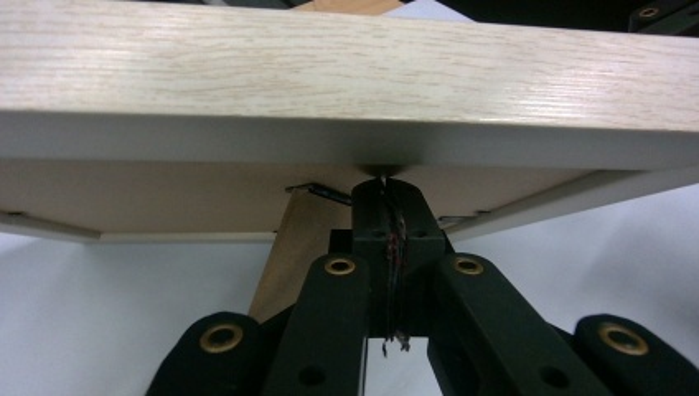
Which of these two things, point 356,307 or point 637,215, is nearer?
point 356,307

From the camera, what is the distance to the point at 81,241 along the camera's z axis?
0.733 ft

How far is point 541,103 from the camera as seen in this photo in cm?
8.2

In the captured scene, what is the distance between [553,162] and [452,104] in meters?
0.051

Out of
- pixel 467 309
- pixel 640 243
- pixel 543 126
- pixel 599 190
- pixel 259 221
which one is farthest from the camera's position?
pixel 640 243

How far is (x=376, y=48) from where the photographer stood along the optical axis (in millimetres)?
68

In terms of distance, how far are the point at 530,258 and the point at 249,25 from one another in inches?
9.91

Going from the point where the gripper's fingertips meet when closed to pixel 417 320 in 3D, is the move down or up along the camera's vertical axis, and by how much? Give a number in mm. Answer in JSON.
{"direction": "down", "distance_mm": 21}

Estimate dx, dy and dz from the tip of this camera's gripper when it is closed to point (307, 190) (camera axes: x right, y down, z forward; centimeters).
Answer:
(-2.7, -1.1, 3.1)

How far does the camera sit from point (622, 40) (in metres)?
0.090

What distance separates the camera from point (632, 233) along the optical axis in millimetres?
275

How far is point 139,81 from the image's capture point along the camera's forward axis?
0.196 feet

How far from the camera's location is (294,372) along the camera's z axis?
0.160ft

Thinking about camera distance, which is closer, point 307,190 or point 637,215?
point 307,190

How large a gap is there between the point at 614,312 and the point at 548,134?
0.219 meters

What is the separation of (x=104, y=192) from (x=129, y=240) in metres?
0.102

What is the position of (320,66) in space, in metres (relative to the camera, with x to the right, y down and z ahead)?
(-0.005, -0.024, 0.065)

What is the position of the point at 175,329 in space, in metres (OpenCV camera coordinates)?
(-0.102, 0.076, 0.207)

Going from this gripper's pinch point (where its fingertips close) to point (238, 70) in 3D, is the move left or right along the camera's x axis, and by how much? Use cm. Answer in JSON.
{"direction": "left", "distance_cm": 2.9}

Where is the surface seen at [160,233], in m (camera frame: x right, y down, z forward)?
(-0.124, 0.023, 0.234)

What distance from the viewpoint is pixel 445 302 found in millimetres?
68

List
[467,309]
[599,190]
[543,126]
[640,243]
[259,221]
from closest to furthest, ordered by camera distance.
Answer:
[467,309]
[543,126]
[599,190]
[259,221]
[640,243]

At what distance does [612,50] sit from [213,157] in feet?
0.322

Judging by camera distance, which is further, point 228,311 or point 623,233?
point 623,233

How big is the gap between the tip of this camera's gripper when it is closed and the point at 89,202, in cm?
13.8

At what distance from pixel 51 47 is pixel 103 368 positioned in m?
0.196

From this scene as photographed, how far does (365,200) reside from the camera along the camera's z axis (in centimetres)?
9.7
